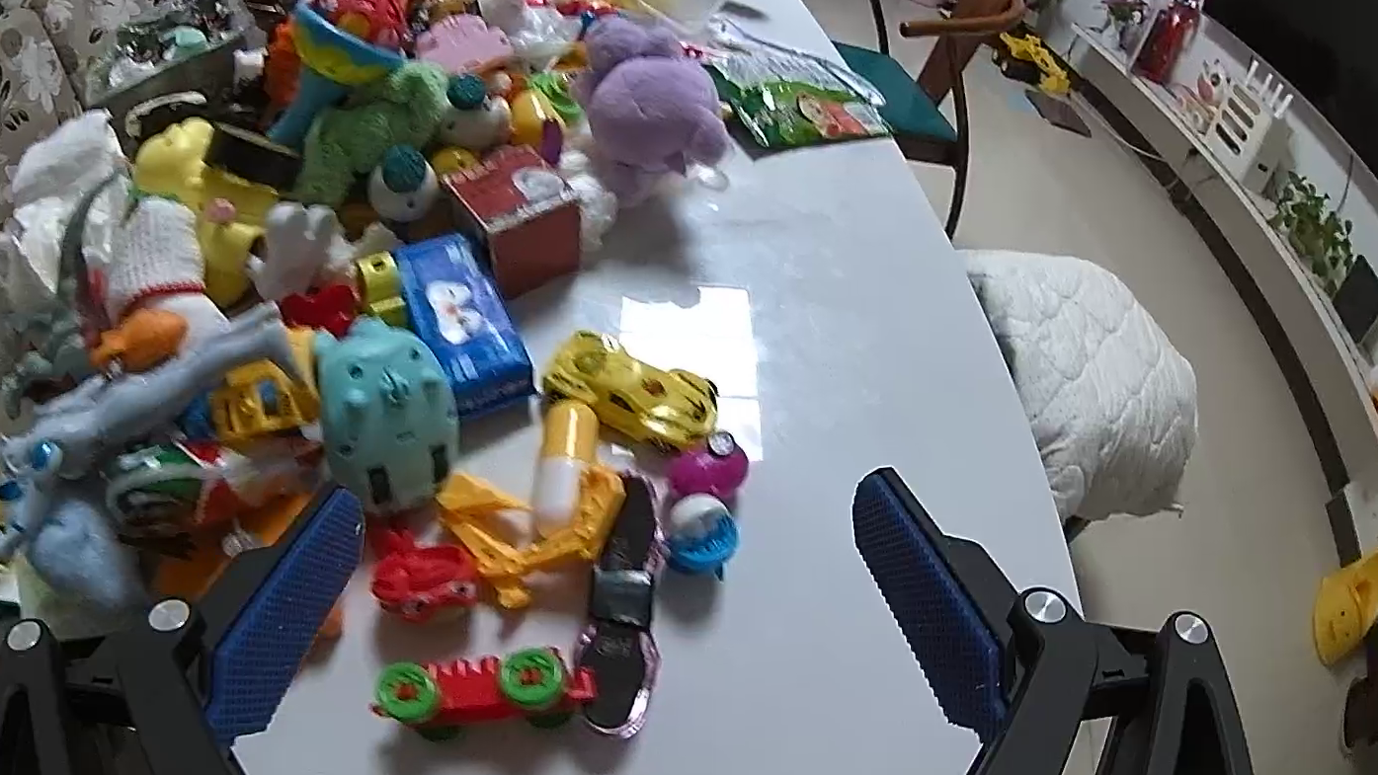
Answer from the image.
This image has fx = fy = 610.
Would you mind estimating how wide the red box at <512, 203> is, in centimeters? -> Approx. 5.1 cm
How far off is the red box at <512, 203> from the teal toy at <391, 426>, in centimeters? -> Approx. 12.1 cm
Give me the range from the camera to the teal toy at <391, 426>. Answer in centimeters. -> Approx. 20.2 cm
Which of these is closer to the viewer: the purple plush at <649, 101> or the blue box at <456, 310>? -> The blue box
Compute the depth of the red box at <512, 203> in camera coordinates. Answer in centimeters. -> Approx. 27.6 cm
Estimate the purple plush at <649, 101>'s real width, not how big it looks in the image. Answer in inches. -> Approx. 2.7 in
